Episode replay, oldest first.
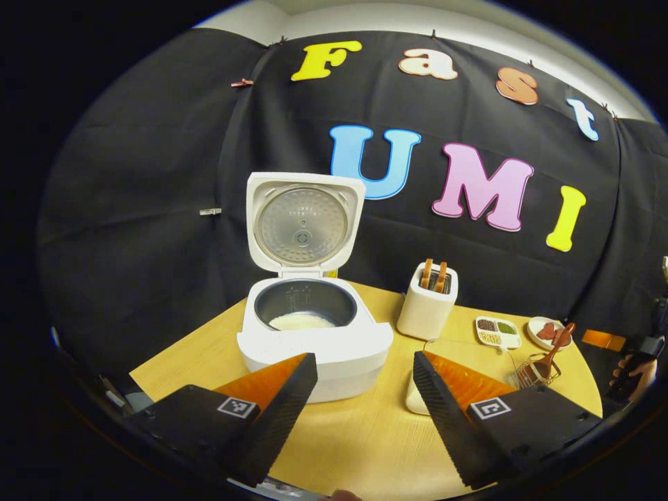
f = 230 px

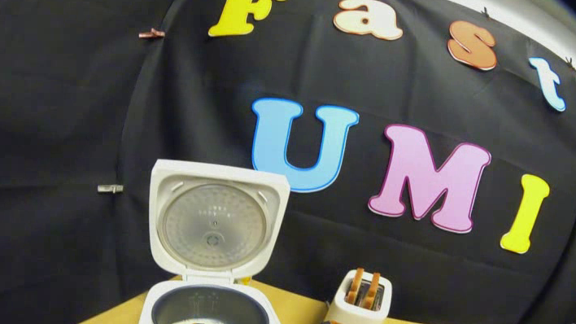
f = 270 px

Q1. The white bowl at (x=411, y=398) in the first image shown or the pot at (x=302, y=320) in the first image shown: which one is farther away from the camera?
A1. the pot

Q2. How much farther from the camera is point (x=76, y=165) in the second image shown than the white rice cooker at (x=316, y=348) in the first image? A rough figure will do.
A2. 41 cm

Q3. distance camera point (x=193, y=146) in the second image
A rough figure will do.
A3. 80 cm

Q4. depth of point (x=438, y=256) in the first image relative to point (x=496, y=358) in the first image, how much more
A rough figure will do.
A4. 29 cm

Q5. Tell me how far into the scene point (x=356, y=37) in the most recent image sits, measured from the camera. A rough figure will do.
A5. 74 cm

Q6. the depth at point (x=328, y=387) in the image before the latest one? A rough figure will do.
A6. 26 cm

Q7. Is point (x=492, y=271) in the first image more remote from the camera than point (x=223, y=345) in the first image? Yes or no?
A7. yes

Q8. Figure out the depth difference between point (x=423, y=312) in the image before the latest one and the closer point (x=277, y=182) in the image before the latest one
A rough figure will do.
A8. 8 cm

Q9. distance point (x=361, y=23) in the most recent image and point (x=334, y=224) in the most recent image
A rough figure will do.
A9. 75 cm

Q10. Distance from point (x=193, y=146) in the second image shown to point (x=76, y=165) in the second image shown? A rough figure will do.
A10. 42 cm

